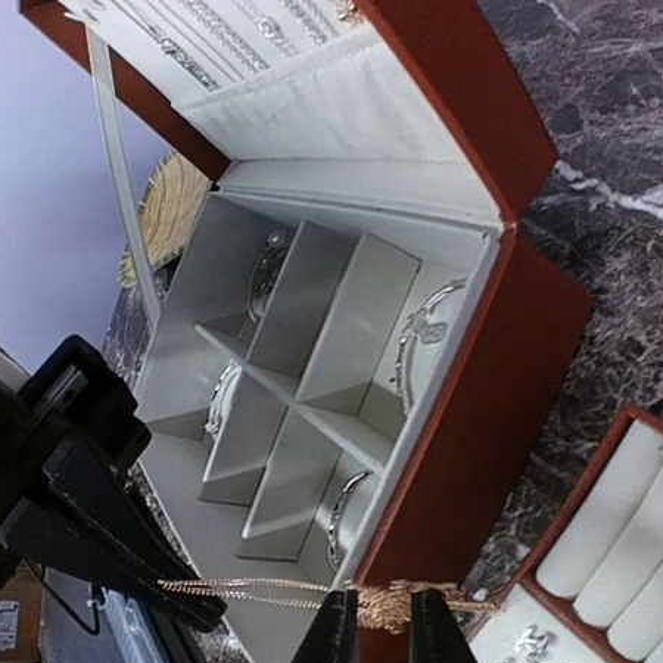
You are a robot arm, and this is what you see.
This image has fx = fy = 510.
Give the lateral move that would center the gripper on the box near x=389, y=146.
Right 0.002 meters

How far does the hand have to reach forward to get level with the box near x=389, y=146?
0.116 meters

